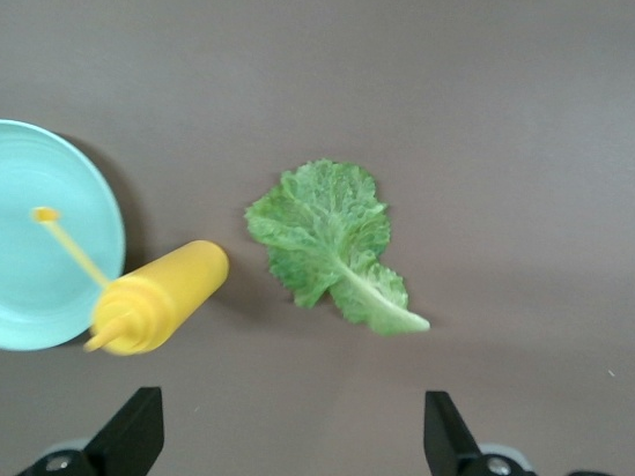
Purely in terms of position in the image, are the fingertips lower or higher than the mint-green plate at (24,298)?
Lower.

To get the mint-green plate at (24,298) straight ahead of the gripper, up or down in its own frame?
Down.

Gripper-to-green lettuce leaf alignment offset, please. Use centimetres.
0.9 cm right; 4.7 cm up.

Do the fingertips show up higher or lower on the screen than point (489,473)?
Higher.

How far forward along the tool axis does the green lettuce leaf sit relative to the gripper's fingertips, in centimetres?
21.3 cm.

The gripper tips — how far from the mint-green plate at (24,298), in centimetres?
35.9 cm.

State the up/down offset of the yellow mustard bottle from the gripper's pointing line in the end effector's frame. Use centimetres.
0.8 cm up.

